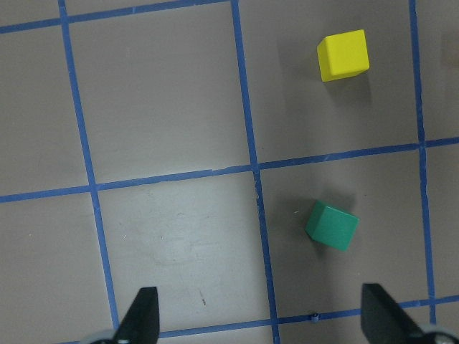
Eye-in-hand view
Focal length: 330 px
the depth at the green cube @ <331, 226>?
Its depth is about 449 mm.
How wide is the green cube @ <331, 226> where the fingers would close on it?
I'd say 63 mm.
